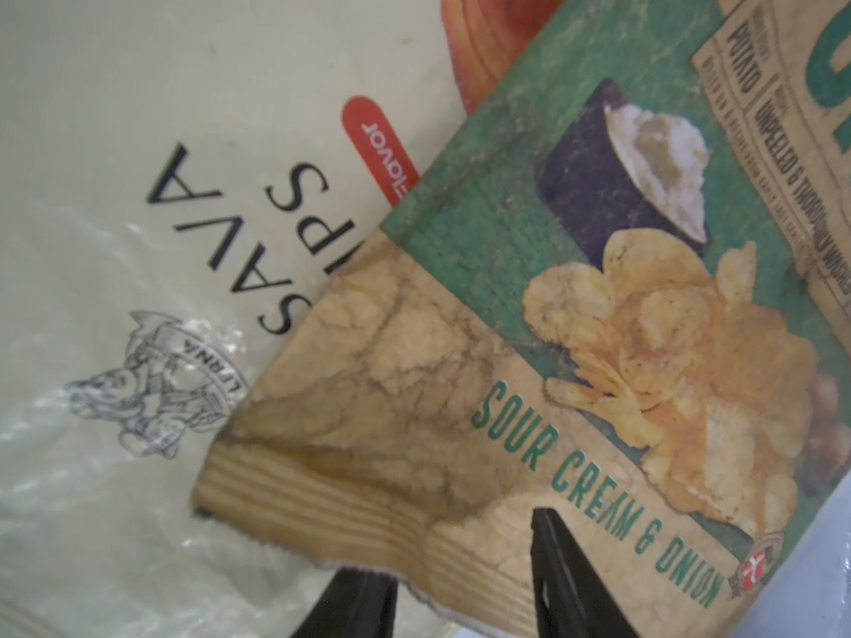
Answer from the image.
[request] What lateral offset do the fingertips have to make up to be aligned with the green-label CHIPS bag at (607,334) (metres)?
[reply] 0.039 metres to the right, approximately.
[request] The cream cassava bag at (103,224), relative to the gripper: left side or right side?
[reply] Going by the photo, left.
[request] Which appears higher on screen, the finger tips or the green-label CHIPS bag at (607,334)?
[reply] The green-label CHIPS bag at (607,334) is higher in the image.
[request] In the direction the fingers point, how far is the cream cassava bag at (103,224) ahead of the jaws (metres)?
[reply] About 0.007 metres.
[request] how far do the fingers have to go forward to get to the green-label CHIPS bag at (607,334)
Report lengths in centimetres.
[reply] 2.8 centimetres forward.
